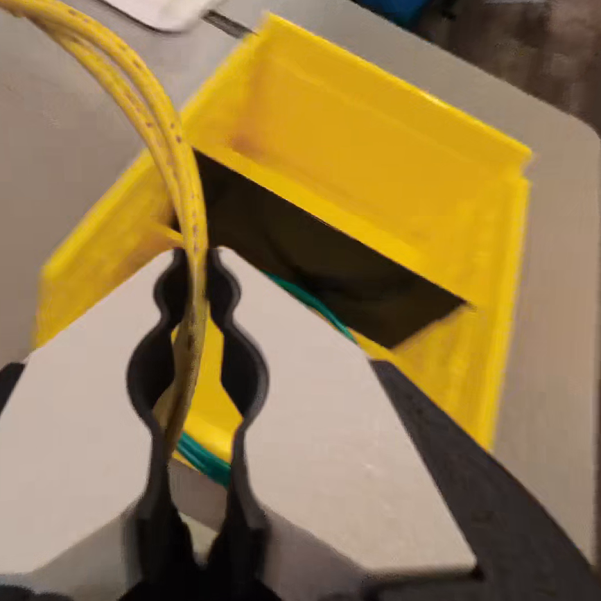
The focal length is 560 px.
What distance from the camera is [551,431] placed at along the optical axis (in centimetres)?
43.4

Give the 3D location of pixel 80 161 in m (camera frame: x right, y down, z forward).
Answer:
(-0.167, -0.105, 0.399)

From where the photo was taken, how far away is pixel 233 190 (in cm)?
34.4

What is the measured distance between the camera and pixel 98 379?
8.7 centimetres

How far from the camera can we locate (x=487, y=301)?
34.5cm

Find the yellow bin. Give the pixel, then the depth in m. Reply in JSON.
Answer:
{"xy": [403, 143], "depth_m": 0.443}

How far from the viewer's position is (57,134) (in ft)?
1.323

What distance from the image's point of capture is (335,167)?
46.7 centimetres

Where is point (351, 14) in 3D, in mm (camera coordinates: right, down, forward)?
(51, -326, 666)

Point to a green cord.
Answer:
(204,464)

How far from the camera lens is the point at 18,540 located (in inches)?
2.41

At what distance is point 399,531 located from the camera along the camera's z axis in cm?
7.0
